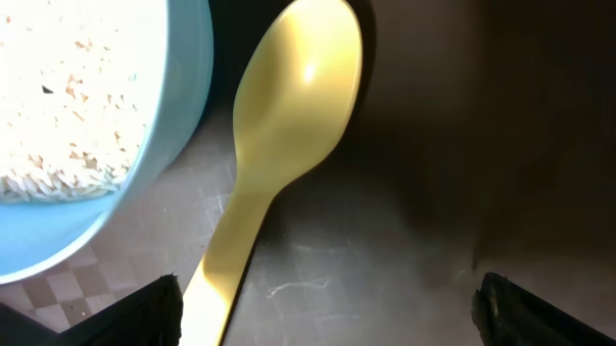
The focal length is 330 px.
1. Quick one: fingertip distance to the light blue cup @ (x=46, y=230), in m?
0.080 metres
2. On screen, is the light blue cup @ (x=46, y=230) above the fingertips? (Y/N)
Y
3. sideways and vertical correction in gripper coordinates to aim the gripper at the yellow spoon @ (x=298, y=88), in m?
left 0.007 metres, up 0.055 metres
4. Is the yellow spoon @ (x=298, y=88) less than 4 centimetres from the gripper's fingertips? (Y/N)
N
